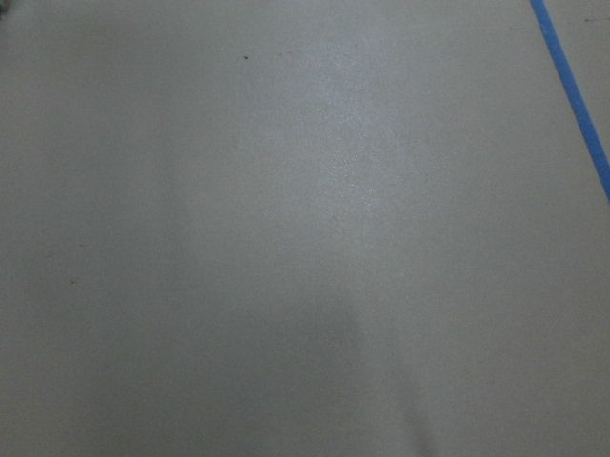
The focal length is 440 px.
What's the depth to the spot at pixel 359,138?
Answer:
About 283 millimeters from the camera.
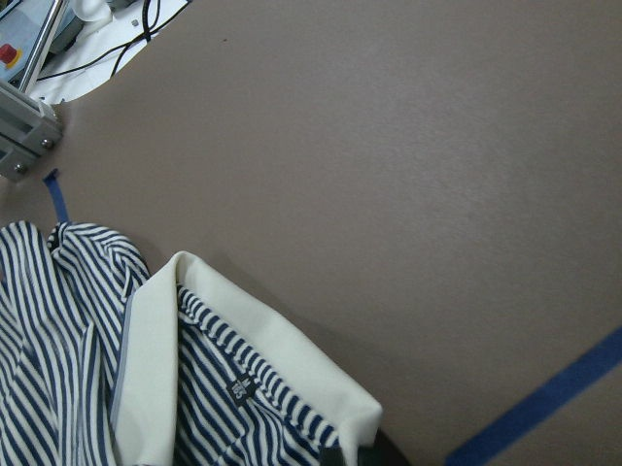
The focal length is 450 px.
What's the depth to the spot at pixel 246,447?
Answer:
About 199 millimeters from the camera.
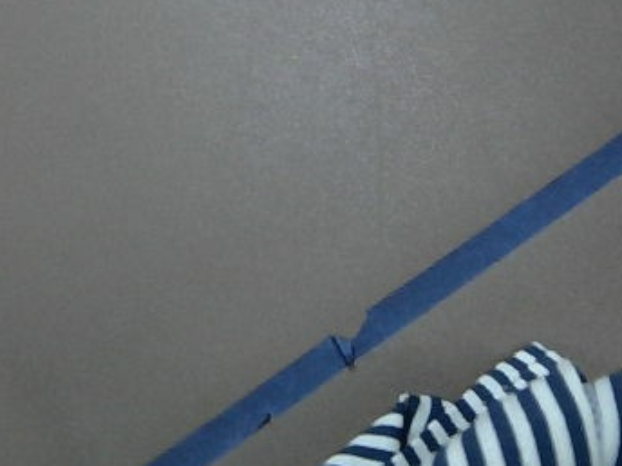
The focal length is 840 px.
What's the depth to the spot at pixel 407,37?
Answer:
About 269 millimeters from the camera.
